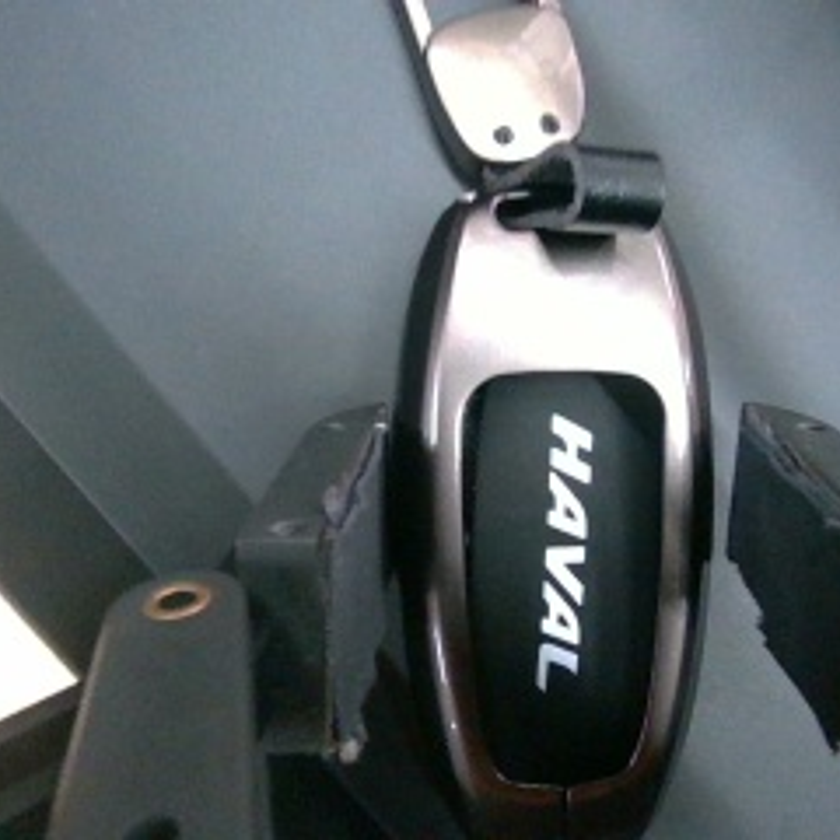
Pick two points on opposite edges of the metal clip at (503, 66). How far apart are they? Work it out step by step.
True size ≈ 2.1 cm
Edges: (427, 92), (573, 43)
Size in the image = sqrt((573 - 427)^2 + (92 - 43)^2) = 154 px
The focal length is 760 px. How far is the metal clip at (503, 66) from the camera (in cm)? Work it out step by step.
Depth = focal length * true size / size in the image = 760 * 2.1 / 154 = 10.4 cm
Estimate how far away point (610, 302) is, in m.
0.084
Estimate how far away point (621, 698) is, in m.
0.086
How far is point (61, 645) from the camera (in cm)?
10.6
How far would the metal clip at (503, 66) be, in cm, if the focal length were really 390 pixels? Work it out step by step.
Depth = focal length * true size / size in the image = 390 * 2.1 / 154 = 5.3 cm
